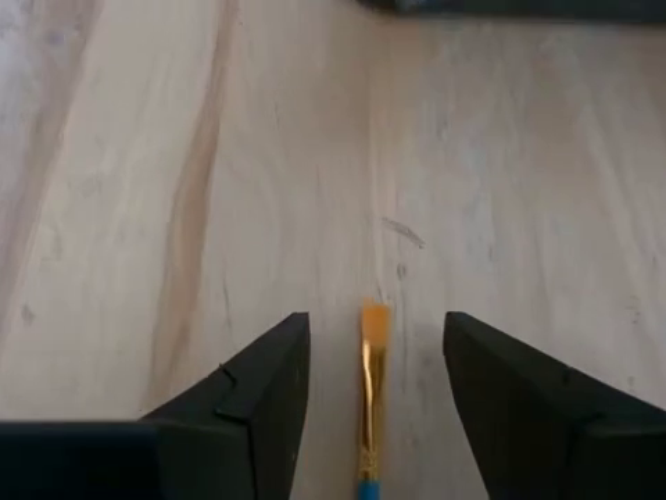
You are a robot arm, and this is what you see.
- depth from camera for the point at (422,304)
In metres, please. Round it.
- It's roughly 0.11 m from the lens.
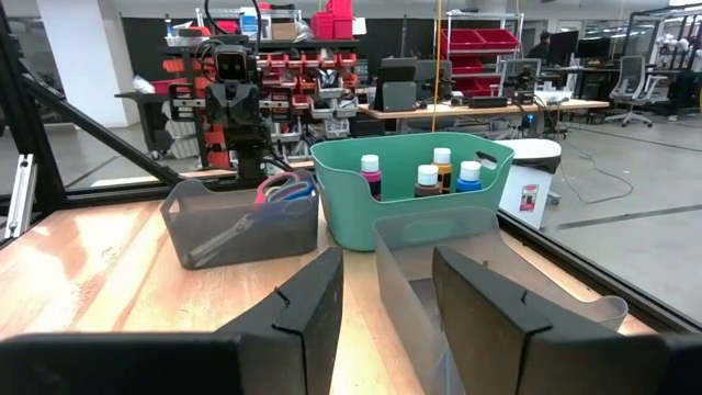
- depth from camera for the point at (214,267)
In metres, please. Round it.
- It's roughly 0.45 m from the lens.
